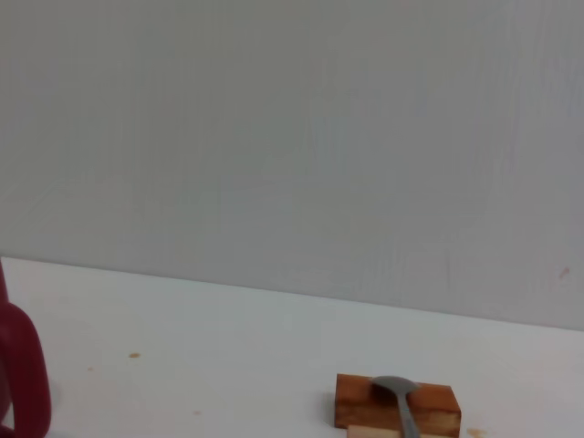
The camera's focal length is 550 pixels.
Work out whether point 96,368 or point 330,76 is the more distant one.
point 330,76
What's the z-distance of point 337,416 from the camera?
10.8 in
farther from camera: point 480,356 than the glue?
not in this picture
